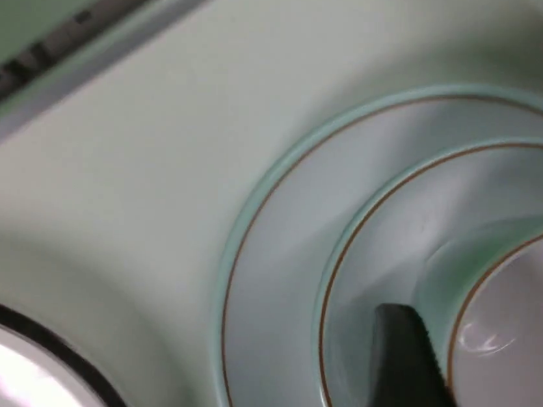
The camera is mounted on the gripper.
Looking at this photo, what's the depth of the surface at (348,243)? Measure in cm. A rough figure will do.
Answer:
21 cm, roughly.
Looking at this photo, what's the depth of the surface at (278,164)? Measure in cm. A rough figure will do.
Answer:
21 cm, roughly.
Looking at this photo, what's the depth of the surface at (43,376)? Measure in cm. A rough figure will do.
Answer:
19 cm, roughly.
Looking at this photo, what's the depth of the surface at (414,170)? Measure in cm. A rough figure will do.
Answer:
21 cm, roughly.
Looking at this photo, what's the depth of the surface at (493,350)? Measure in cm. A rough figure will do.
Answer:
22 cm, roughly.
Looking at this photo, what's the depth of the surface at (290,393)? Measure in cm. A rough figure will do.
Answer:
21 cm, roughly.
